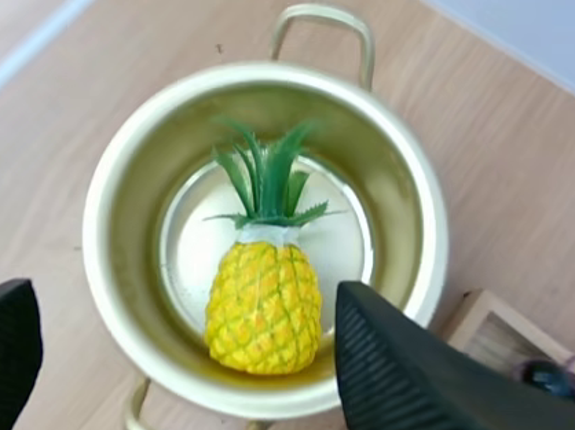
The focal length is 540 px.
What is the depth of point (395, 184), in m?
0.264
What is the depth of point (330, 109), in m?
0.271
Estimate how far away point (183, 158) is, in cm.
29.7
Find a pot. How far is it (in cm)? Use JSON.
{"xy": [153, 250], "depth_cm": 28.8}
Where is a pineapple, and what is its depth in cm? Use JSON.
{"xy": [263, 308], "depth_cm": 23.6}
